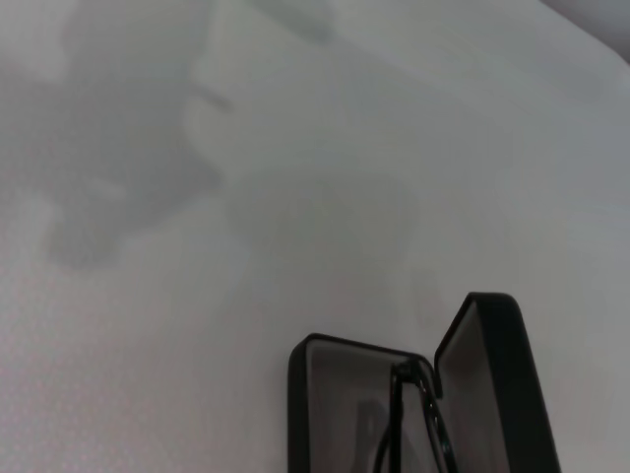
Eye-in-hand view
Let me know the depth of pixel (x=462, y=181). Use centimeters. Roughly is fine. Around 40cm
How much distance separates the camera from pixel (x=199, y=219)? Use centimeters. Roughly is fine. Around 27cm
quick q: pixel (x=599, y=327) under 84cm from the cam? Yep
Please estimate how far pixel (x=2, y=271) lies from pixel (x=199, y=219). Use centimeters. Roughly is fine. Around 8cm
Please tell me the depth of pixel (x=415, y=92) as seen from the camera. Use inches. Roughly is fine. Around 17in
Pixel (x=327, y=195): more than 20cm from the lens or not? Yep
